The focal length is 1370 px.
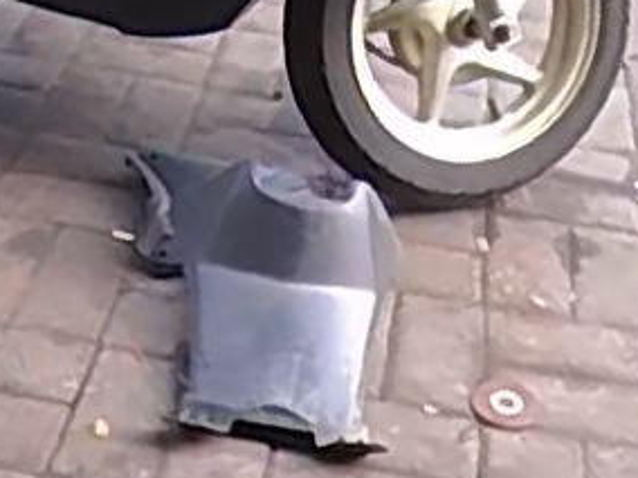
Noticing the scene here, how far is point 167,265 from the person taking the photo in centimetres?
154.9

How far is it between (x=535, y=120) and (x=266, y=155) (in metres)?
0.35

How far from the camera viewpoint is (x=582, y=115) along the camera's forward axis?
1.80m

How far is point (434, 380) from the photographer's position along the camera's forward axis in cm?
146.9

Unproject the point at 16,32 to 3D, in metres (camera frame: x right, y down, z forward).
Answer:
(-0.454, -0.311, 2.019)

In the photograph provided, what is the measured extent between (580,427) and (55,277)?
59.4cm

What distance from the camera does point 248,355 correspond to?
1384mm

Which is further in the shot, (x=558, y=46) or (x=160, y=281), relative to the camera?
(x=558, y=46)

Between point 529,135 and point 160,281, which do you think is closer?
point 160,281

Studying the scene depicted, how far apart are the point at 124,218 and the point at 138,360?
26.8cm

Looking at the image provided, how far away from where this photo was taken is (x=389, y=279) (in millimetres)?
1585

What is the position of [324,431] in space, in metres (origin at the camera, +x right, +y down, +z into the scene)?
(0.005, 0.188, 1.348)

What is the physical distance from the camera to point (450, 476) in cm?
136.2

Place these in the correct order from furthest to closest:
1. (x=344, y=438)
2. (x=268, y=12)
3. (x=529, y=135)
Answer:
1. (x=268, y=12)
2. (x=529, y=135)
3. (x=344, y=438)

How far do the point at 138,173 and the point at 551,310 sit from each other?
524 millimetres

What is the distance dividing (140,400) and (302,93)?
1.576 feet

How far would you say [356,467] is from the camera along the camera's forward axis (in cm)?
133.6

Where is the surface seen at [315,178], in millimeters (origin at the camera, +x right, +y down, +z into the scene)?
(-5, -79, 1793)

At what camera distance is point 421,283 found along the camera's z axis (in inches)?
63.49

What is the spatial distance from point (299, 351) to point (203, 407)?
119mm

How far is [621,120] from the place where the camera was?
6.570 ft

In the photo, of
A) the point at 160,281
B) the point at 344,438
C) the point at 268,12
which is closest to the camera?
the point at 344,438

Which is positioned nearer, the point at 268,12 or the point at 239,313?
the point at 239,313
